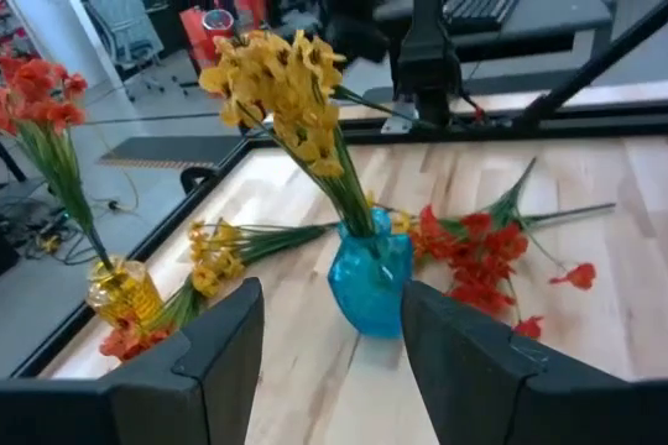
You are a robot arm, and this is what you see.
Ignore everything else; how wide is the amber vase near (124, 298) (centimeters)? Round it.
About 8 cm.
